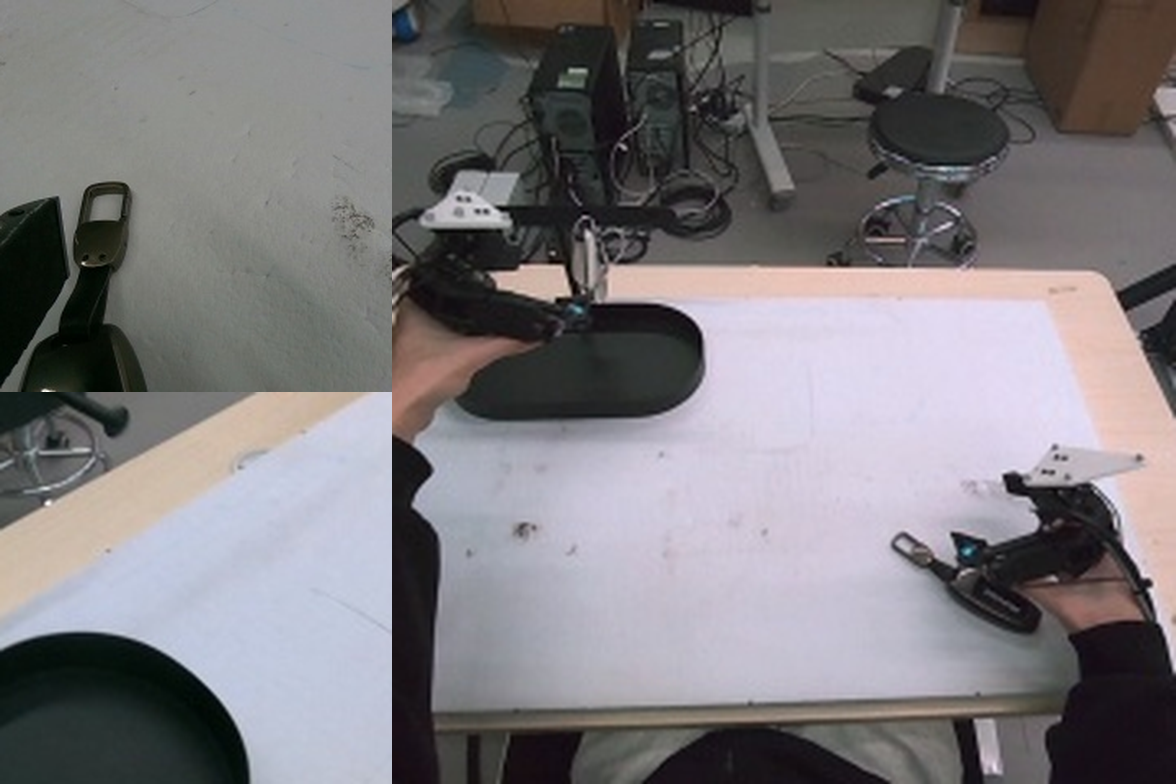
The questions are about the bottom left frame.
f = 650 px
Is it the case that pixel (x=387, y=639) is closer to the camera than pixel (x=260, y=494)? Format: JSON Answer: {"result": true}
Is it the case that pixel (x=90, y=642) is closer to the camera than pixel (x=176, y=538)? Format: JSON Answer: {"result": true}
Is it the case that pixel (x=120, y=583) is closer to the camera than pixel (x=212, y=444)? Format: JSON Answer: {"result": true}
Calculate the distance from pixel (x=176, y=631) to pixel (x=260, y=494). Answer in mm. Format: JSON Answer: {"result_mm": 143}
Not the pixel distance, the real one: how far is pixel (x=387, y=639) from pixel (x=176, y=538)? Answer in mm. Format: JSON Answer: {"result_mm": 143}
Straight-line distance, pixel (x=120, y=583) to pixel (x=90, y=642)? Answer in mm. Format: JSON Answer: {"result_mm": 77}
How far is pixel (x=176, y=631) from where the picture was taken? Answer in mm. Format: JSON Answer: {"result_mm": 379}
